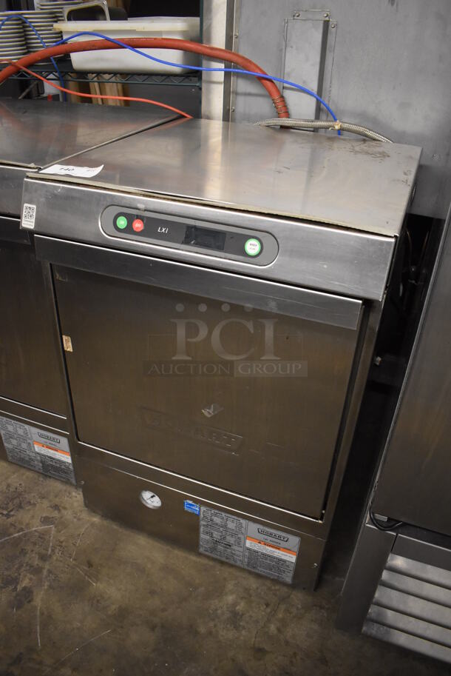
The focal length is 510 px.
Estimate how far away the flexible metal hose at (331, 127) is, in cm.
128.8
